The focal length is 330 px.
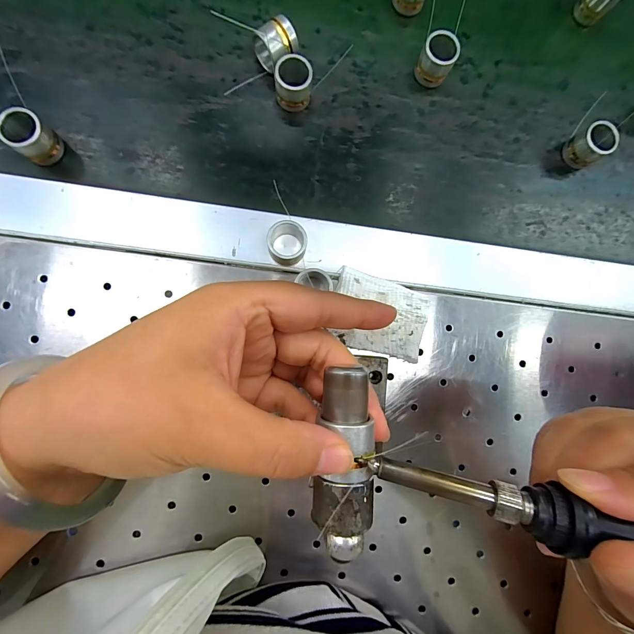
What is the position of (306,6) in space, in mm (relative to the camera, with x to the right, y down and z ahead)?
(-8, -232, 244)

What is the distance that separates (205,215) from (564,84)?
0.990ft

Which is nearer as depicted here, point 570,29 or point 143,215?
point 143,215

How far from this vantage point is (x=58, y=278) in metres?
0.217

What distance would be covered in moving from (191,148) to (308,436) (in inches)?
8.53

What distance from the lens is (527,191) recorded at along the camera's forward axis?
0.253 metres

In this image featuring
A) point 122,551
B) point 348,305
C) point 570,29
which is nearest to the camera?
point 348,305

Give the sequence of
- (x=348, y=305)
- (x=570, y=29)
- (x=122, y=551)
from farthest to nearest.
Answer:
(x=570, y=29), (x=122, y=551), (x=348, y=305)

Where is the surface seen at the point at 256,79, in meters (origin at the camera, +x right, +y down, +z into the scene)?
(-0.044, -0.175, 0.240)

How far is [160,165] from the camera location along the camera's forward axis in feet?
0.753

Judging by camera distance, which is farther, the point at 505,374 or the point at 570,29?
the point at 570,29

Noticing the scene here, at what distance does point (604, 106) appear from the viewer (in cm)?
25.6

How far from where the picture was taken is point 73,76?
22.5cm

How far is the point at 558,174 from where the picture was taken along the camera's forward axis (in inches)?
10.17

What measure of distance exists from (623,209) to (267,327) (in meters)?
0.305

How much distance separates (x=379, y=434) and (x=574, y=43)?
359 millimetres

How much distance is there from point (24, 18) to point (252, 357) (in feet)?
0.970

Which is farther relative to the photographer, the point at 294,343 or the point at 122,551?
the point at 122,551

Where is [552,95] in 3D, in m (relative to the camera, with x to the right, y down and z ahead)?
(0.187, -0.176, 0.259)

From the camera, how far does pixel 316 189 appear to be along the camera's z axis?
237 mm

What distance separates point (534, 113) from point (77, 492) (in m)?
0.379

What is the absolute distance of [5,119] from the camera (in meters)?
0.199

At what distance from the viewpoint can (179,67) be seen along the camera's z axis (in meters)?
0.234
